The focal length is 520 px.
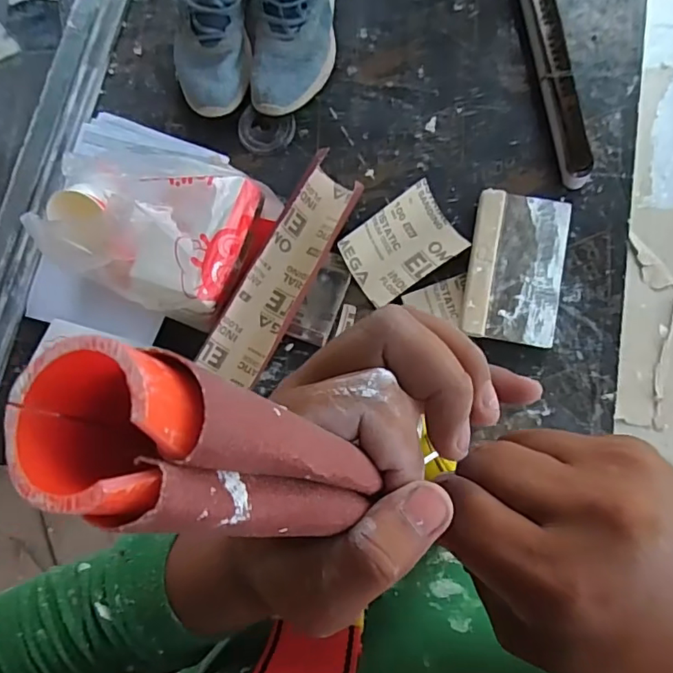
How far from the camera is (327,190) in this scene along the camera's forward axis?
72.6cm

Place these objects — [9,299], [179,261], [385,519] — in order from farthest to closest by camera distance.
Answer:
[9,299] > [179,261] > [385,519]

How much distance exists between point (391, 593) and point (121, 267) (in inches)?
20.07

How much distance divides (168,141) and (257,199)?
218mm

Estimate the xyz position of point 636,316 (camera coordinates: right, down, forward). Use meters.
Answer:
(0.791, -0.041, 1.439)

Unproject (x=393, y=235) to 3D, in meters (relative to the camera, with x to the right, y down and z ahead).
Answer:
(0.073, -0.127, 0.717)

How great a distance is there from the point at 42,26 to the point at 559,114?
759 mm

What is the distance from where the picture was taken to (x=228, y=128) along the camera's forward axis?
2.545 ft

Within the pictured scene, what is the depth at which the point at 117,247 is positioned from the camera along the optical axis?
630 millimetres

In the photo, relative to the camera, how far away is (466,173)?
74.1 centimetres

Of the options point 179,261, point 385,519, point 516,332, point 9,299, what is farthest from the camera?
point 9,299

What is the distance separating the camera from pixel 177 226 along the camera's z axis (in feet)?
2.049

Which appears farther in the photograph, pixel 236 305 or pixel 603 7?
pixel 603 7

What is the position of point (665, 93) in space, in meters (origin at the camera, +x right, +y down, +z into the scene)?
(0.892, -0.645, 1.575)

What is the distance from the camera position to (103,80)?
0.802 m

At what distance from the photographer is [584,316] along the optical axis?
2.221 feet

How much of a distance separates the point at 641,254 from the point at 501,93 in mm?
931

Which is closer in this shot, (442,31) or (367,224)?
(367,224)

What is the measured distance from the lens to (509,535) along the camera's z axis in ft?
0.558

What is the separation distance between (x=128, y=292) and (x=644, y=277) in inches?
52.90

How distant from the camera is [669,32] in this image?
1.624 m

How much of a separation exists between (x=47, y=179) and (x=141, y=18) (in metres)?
0.277

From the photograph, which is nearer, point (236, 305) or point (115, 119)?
point (236, 305)
